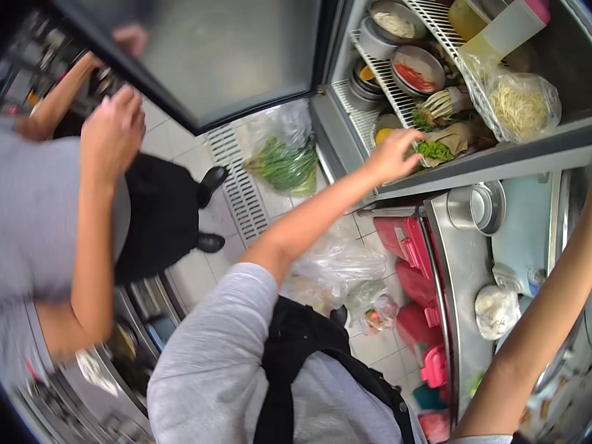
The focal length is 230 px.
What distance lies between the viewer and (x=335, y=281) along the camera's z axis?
1106 millimetres

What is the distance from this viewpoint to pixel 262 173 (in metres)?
1.11

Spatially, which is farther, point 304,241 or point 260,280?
point 304,241

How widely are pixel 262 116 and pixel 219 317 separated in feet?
3.81

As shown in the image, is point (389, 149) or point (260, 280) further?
point (389, 149)

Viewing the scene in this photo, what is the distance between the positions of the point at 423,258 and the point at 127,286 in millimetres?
1270

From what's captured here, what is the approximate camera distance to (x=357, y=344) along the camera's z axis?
48.60 inches

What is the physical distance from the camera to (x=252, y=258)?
31.9 cm

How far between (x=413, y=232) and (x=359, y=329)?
655 millimetres

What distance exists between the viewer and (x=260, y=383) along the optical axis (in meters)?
0.15

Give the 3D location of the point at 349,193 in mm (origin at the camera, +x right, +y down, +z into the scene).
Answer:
(88, -47, 364)

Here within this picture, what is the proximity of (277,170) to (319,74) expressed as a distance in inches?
19.17

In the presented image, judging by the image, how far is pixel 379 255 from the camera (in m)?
1.12

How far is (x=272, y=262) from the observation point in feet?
1.06

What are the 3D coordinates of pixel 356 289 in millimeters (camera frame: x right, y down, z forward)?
(339, 388, 1227)

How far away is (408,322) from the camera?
108.9cm

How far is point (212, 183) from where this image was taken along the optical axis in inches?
48.77

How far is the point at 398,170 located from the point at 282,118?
701mm

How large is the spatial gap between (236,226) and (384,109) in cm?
98.5

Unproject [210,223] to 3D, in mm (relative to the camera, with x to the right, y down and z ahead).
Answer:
(-507, 9, 1283)
